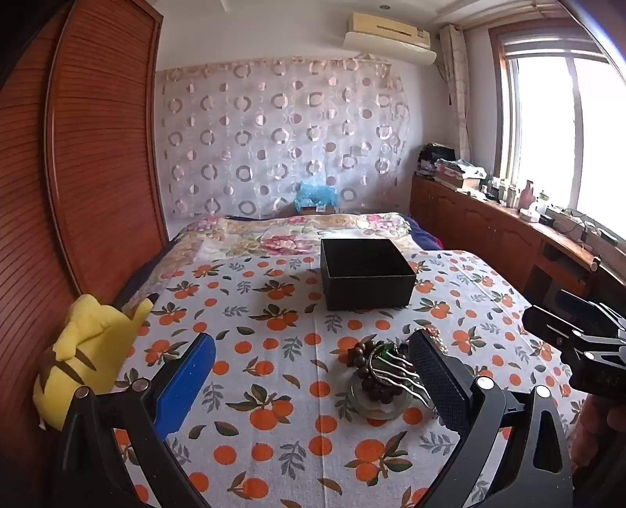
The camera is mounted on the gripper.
farther object (the floral quilt at <290, 238> | the silver wavy hair comb at <395, 371>):
The floral quilt.
farther object (the cluttered wooden counter at <509, 219> | pixel <490, 318>):
The cluttered wooden counter at <509, 219>.
farther object (pixel <188, 181> | pixel <179, 252>):
Pixel <188, 181>.
farther object (pixel <267, 102> | pixel <144, 290>):
Pixel <267, 102>.
depth reading for pixel <244, 149>:
73 inches.
